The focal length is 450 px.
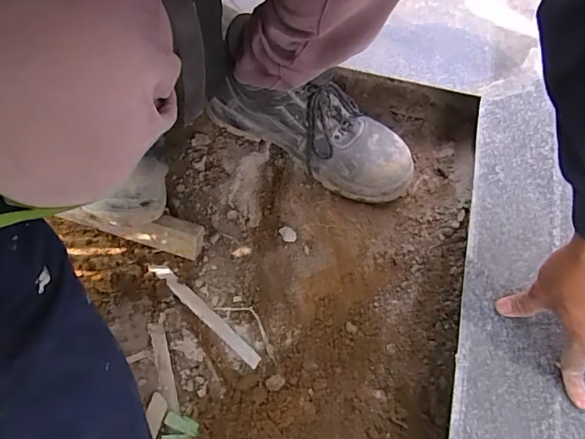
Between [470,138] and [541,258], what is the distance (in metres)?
0.219

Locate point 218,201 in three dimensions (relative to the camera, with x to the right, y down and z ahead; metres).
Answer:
(-0.098, -0.023, 0.592)

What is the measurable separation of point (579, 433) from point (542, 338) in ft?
0.287

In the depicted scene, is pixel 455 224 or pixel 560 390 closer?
pixel 560 390

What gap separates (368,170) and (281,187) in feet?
0.394

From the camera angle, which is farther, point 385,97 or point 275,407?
point 385,97

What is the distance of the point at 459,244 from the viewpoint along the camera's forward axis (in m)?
0.578

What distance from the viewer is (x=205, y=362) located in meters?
0.518

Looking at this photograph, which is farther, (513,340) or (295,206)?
(295,206)

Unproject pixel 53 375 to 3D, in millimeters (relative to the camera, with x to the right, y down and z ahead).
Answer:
(-148, 96, 277)

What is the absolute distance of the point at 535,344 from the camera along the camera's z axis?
17.62 inches

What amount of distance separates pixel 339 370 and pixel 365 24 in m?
0.363

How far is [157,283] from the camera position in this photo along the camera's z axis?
54.4 cm

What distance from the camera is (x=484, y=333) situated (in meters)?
0.450

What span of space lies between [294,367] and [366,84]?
0.399 metres

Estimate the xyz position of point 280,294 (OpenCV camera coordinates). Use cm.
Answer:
(-1.5, 9.2, 54.9)

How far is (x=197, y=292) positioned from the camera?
0.552 metres

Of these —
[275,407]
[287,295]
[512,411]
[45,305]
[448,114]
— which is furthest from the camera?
[448,114]

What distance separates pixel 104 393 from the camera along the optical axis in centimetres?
30.4

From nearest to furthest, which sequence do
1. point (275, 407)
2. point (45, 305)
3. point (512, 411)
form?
point (45, 305) → point (512, 411) → point (275, 407)

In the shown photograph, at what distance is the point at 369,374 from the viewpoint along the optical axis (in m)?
0.518

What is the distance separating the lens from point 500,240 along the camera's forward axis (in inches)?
19.32

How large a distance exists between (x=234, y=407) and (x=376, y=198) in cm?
30.7
